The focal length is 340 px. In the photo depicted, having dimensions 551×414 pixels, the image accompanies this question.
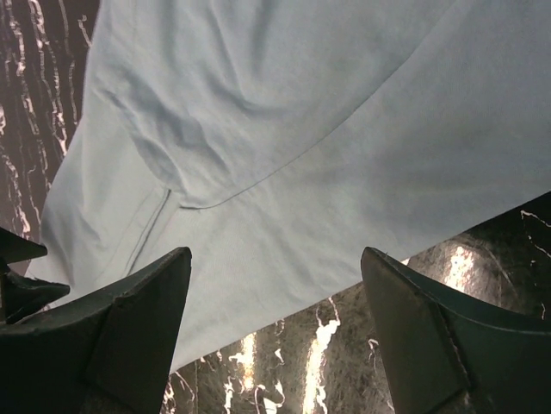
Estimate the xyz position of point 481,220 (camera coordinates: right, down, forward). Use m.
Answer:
(0.093, 0.004, 0.153)

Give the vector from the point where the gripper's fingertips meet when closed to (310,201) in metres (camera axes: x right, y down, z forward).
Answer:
(0.020, -0.025, 0.051)

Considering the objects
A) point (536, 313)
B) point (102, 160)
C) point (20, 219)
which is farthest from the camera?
point (20, 219)

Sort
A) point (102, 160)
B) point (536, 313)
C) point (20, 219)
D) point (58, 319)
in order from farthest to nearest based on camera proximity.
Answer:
point (20, 219), point (102, 160), point (536, 313), point (58, 319)

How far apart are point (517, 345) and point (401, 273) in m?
0.056

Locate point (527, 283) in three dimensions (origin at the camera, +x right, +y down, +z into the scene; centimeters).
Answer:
(11.2, 3.3, 15.0)

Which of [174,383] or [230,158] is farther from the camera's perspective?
[174,383]

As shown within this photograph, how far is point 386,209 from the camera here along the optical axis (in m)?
0.177

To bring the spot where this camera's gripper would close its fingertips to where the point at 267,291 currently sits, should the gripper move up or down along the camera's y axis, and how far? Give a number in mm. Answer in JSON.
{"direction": "down", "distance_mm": 38}

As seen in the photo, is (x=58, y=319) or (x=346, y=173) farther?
(x=346, y=173)

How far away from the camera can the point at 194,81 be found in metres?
0.221

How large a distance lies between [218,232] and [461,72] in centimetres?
17.9

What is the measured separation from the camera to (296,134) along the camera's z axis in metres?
0.194

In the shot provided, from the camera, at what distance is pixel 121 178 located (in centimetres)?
29.4

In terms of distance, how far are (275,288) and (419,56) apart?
0.535 feet

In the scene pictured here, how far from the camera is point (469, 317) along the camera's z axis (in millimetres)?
73

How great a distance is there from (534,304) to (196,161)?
0.685 feet

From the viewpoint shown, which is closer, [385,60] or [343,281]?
[385,60]

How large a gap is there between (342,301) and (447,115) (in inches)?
4.80

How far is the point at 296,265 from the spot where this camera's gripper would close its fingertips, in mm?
71

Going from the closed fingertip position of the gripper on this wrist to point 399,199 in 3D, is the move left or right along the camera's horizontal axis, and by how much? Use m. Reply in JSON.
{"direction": "right", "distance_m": 0.063}

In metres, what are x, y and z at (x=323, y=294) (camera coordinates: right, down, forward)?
(0.028, 0.053, 0.215)

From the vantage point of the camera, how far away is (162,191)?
0.270m

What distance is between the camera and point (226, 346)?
0.959 feet

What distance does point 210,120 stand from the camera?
224 millimetres

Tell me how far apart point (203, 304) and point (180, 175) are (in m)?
0.114

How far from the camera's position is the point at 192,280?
287 mm
